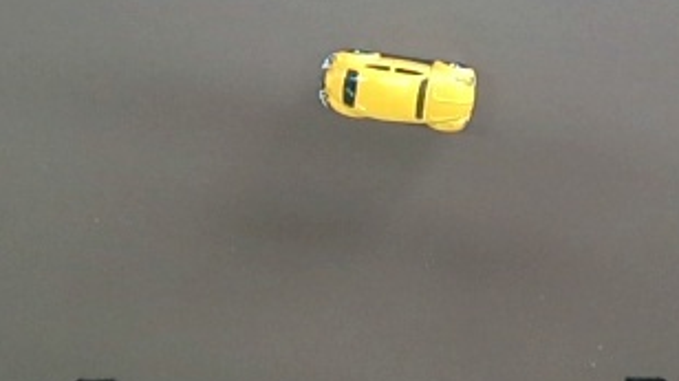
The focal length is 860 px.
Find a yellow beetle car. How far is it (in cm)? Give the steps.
Position in the image: (380, 86)
Endpoints: (322, 78), (473, 100)
Size in the image = √((473 - 322)² + (100 - 78)²) = 153 px
Physical size ≈ 10.6 cm
Distance = focal length × physical size / size in the image = 860 × 10.6 / 153 = 59.6 cm
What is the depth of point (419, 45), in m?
0.617
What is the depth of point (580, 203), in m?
0.637
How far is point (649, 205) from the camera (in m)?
0.637
